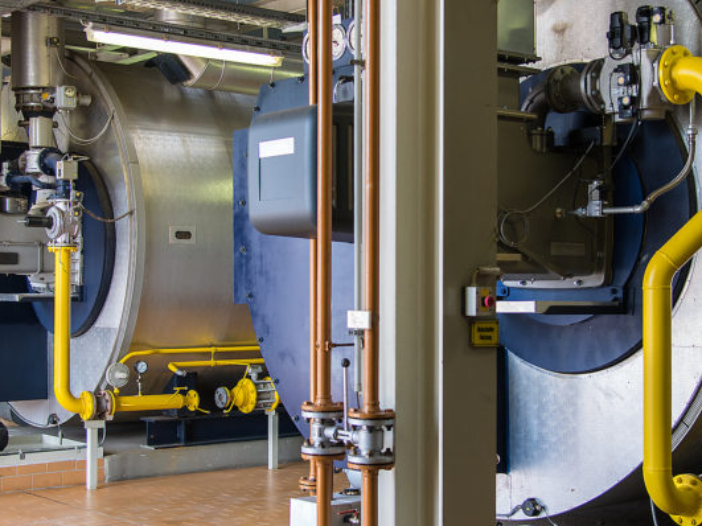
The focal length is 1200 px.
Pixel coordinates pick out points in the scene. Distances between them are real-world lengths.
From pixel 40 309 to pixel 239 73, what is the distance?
272 centimetres

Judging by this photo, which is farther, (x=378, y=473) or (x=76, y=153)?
(x=76, y=153)

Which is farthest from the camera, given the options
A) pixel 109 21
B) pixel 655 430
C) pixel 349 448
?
pixel 109 21

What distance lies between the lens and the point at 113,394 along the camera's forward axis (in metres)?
9.73

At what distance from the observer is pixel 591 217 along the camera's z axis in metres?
5.30

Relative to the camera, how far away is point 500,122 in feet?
16.3

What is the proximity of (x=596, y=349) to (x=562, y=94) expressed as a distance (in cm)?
116

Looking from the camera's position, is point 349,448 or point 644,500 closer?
point 349,448

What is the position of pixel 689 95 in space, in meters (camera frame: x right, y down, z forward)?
(1.41, -0.70, 4.97)

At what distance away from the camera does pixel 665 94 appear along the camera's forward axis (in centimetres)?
494

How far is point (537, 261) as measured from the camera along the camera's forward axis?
5.09 metres

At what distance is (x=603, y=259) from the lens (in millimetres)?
5331

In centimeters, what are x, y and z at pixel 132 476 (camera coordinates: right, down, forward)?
(-176, 173, 974)

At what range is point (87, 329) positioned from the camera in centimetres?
1031

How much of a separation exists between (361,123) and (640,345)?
6.50ft

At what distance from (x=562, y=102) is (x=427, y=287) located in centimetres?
181

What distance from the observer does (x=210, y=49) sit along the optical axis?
30.4 feet

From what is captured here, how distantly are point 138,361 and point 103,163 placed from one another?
1.71m

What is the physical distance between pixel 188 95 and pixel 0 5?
2863 mm

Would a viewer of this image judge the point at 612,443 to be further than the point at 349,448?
Yes

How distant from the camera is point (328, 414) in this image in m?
3.87

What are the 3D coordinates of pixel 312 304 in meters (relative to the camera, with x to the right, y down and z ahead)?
(-0.13, 0.14, 3.96)

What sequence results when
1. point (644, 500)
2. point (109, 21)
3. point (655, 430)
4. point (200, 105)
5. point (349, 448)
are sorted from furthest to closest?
point (200, 105) > point (109, 21) > point (644, 500) > point (655, 430) > point (349, 448)
